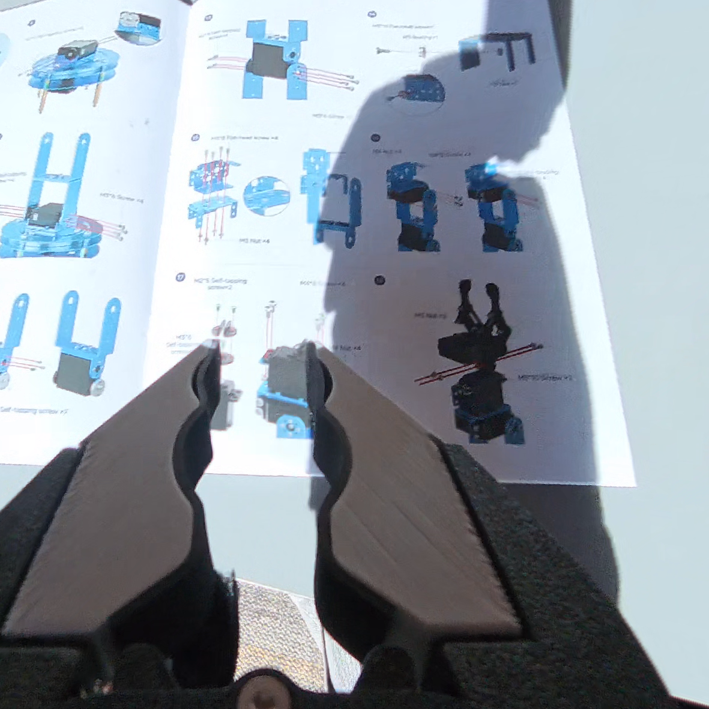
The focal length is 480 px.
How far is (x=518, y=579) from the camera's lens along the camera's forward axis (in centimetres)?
7.2

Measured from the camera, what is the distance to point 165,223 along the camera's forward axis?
23.7 centimetres

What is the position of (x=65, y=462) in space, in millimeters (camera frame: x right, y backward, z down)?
(-54, -80, 20)

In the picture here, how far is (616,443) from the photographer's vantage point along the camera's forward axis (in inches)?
8.73

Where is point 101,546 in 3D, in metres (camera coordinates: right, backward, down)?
(-0.039, -0.065, 0.029)

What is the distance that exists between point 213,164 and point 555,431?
20.8 centimetres

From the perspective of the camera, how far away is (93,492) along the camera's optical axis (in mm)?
74

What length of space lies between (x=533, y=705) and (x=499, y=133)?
0.277 m

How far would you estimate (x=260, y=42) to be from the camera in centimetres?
28.7

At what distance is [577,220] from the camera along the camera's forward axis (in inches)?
10.39

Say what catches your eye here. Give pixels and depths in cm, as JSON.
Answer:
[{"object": "white table", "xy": [693, 66], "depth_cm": 30.7}, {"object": "open instruction booklet", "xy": [43, 216], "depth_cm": 22.7}]

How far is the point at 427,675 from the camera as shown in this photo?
0.064m

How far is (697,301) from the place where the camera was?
251mm
